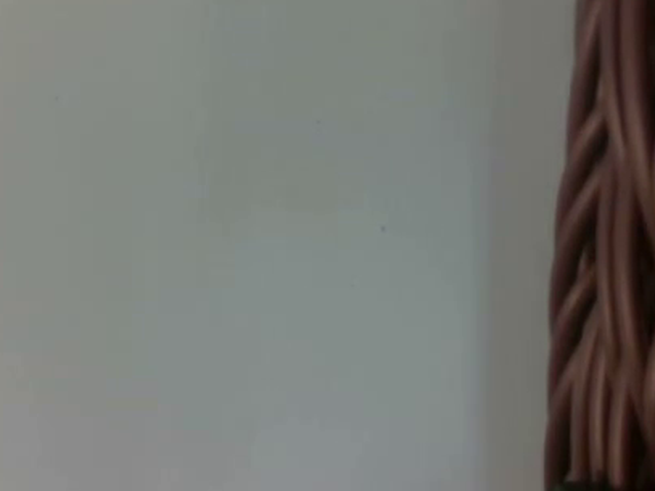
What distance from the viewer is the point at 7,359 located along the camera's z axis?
0.232m

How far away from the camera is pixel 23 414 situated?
235 millimetres

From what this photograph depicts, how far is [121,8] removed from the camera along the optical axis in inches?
8.58

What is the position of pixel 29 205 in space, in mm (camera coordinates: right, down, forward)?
(-70, -9, 228)

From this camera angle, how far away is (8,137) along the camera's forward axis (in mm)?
226

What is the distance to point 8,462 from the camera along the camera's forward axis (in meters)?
0.235

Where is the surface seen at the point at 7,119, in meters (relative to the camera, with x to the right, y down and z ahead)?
(-0.074, -0.029, 0.225)

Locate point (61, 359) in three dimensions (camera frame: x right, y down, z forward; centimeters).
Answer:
(-6.5, 2.8, 23.6)

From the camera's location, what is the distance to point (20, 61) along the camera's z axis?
0.224m

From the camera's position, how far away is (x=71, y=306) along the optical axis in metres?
0.234

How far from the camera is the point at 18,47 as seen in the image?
0.224 metres

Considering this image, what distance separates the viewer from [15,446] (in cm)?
23.5
